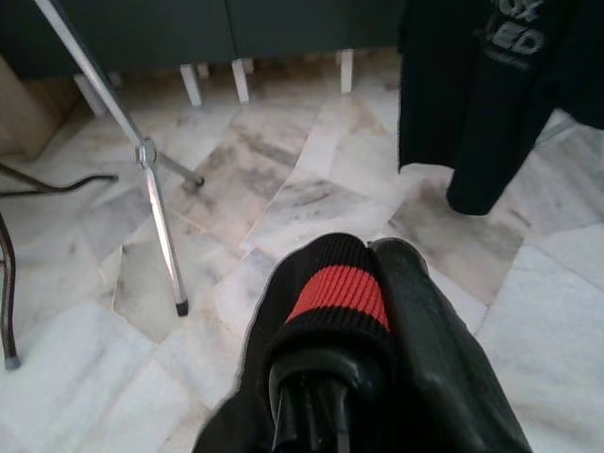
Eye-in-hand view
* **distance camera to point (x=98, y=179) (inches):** 44
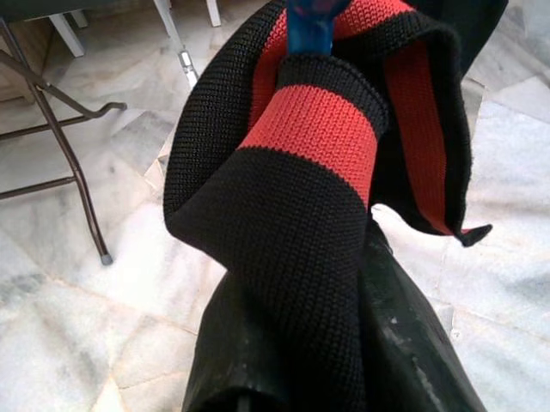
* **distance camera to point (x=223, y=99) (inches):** 3
